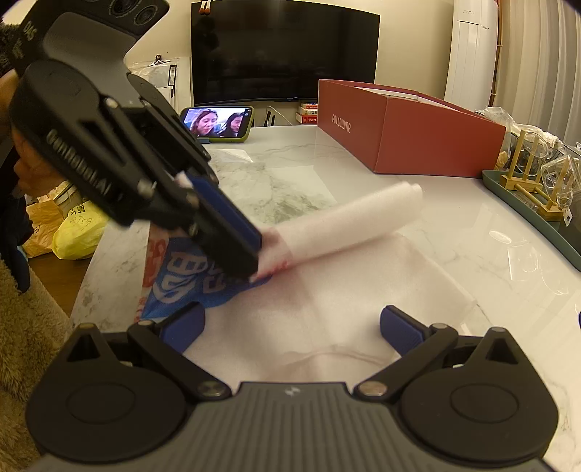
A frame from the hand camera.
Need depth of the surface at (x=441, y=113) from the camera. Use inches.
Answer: About 11.4 inches
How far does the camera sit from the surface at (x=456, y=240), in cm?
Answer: About 22.9 centimeters
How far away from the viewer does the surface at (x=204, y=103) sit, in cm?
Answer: About 146.8 centimeters
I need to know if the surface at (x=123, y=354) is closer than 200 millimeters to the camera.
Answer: Yes
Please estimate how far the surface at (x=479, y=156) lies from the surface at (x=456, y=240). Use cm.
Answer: About 23.1 centimeters
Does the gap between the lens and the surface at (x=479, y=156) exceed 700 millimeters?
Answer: No
